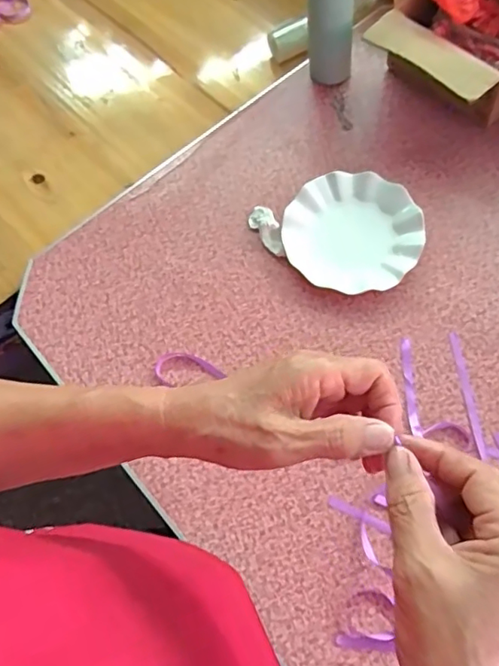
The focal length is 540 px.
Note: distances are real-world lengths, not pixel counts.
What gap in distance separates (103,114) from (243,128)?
9.80 inches

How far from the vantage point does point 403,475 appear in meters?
0.279

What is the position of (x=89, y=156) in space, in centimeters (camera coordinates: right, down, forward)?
(-24.6, -27.5, 85.9)

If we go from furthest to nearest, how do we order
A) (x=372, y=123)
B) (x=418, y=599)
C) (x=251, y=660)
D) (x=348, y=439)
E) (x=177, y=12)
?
1. (x=177, y=12)
2. (x=372, y=123)
3. (x=251, y=660)
4. (x=348, y=439)
5. (x=418, y=599)

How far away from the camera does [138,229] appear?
30.45 inches

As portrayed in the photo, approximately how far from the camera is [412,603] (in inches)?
9.47

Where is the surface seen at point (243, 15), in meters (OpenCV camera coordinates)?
(-0.010, -0.587, 0.982)

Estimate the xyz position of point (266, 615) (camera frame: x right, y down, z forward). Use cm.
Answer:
(1.9, 28.7, 56.7)

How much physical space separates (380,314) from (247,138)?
34.3 cm

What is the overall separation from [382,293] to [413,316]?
4.8 cm

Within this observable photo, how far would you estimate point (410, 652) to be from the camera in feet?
0.788

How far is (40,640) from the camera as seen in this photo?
23.0 cm

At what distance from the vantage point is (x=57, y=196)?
0.838 m

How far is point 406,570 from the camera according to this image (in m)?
0.247

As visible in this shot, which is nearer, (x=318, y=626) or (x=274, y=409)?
(x=274, y=409)

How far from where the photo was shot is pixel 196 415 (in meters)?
0.305

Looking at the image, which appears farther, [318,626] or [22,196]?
[22,196]

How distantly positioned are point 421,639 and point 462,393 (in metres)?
0.433

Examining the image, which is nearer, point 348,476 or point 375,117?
point 348,476

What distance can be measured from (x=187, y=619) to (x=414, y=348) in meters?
0.422

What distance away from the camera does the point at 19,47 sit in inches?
38.97

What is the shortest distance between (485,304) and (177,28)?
0.772 meters

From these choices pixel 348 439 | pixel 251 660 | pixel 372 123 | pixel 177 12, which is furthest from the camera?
pixel 177 12
